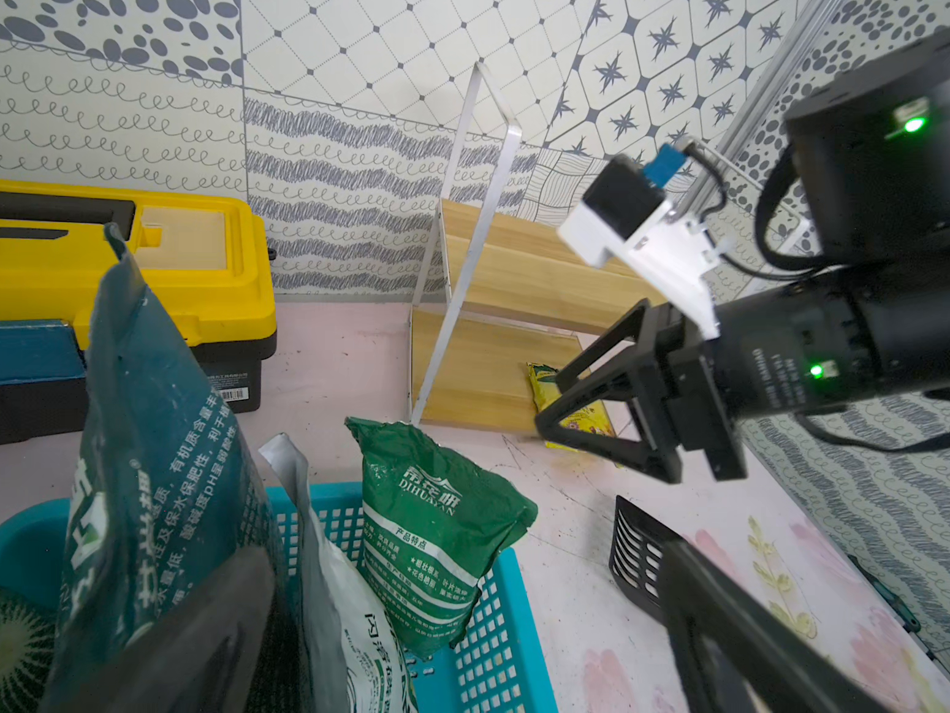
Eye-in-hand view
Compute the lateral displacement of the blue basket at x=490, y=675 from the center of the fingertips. Right: 0.8 in
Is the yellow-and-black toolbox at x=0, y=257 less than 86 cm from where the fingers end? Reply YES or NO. YES
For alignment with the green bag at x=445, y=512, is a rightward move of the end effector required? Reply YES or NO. NO
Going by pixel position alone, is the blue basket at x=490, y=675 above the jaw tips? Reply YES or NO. NO
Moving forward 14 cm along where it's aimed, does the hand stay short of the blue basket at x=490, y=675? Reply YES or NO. NO
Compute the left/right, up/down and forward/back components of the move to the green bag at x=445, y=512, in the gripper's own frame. Left: 0.5 in, down: 5.4 in, forward: 5.4 in
